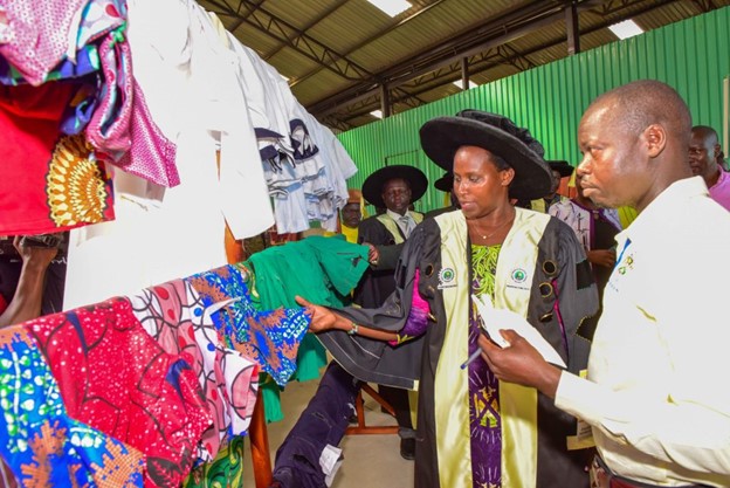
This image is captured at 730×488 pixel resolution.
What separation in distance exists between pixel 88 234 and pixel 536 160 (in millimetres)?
1559

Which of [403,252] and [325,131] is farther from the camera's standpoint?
[325,131]

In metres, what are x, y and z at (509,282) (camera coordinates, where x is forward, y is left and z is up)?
(1.67, -0.56, -0.15)

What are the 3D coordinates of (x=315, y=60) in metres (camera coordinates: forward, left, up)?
(10.89, 1.27, 4.68)

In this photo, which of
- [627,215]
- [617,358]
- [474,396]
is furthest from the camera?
[627,215]

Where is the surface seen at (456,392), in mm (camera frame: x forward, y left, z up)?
(1678, -360, -583)

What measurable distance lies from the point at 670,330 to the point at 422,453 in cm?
122

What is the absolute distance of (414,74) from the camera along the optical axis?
1022cm

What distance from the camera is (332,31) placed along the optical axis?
982 cm

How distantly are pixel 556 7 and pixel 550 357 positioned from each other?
837cm

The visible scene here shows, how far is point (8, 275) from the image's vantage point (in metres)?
1.16

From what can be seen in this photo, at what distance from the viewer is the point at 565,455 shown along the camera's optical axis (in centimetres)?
162

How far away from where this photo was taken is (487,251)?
177cm

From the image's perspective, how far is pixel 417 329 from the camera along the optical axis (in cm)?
185

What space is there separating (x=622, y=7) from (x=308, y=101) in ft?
29.0

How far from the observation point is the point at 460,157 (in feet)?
5.88

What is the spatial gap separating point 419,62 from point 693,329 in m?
10.3

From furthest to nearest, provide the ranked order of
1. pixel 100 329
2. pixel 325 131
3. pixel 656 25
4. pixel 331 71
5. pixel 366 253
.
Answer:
pixel 331 71 > pixel 656 25 > pixel 325 131 > pixel 366 253 > pixel 100 329

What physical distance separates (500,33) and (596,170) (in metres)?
8.62

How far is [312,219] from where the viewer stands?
2.85 m

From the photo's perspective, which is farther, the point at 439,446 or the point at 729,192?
the point at 729,192

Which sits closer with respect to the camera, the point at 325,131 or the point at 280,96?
the point at 280,96

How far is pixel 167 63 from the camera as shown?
3.90ft
